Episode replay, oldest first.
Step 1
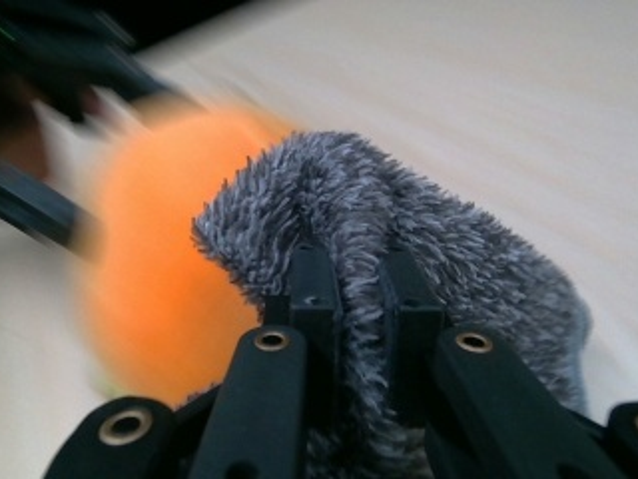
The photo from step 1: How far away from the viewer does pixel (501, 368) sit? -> ~2.5 in
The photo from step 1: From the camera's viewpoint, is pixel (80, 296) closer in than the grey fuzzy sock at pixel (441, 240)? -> Nope
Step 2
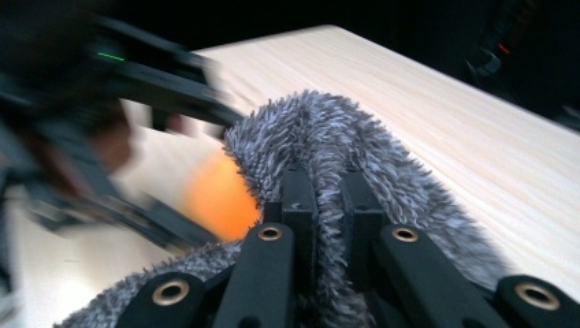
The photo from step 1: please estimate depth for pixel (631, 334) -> ~7.0 in
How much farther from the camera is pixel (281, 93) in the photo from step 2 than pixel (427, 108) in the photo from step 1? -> 4.0 in
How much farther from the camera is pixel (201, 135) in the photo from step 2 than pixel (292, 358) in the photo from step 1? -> 10.9 in
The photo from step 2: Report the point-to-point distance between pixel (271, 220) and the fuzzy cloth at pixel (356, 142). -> ~2.2 in
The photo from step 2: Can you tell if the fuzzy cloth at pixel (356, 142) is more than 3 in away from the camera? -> Yep
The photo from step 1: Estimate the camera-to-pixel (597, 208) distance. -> ~8.9 in
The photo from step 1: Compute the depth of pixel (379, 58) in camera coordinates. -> ~16.0 in
